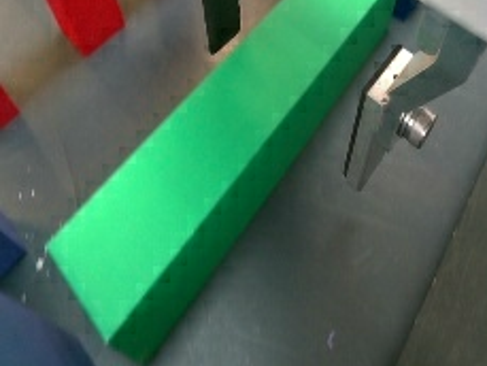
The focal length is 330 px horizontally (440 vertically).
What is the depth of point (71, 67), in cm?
20.1
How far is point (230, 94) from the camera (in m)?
0.143
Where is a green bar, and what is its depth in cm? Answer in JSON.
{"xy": [145, 243], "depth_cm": 11.5}
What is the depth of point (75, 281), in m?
0.110
